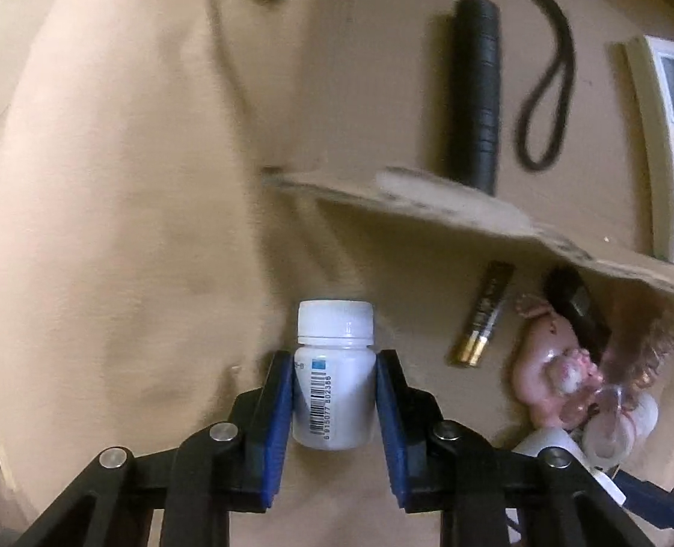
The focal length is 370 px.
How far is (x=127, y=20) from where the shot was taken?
0.130 m

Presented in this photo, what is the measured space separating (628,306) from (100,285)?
0.778ft

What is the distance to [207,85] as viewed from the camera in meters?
0.130

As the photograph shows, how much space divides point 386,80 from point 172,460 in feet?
0.475

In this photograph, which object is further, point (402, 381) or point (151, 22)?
point (151, 22)

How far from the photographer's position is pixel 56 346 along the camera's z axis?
0.121 m

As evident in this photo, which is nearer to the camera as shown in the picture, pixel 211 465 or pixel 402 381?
pixel 211 465

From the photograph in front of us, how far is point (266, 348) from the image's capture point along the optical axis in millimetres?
127

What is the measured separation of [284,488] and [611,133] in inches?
8.62

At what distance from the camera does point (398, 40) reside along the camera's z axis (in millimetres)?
128

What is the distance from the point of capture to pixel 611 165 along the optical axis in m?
0.142

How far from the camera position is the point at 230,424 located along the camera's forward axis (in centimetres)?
8.1

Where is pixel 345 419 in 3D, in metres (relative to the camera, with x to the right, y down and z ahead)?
(0.003, 0.044, 0.106)

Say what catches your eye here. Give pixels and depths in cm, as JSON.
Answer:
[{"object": "small white pill bottle", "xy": [335, 372], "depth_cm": 10.6}, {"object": "black flashlight", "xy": [474, 95], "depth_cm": 12.2}, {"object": "open cardboard box", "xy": [519, 222], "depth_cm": 4.9}]

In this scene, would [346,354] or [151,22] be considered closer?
[346,354]

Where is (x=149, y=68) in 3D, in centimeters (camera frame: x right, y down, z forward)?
(-8.2, -8.9, 12.9)

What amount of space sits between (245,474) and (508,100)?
163 mm

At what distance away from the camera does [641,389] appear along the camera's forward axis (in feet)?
0.408
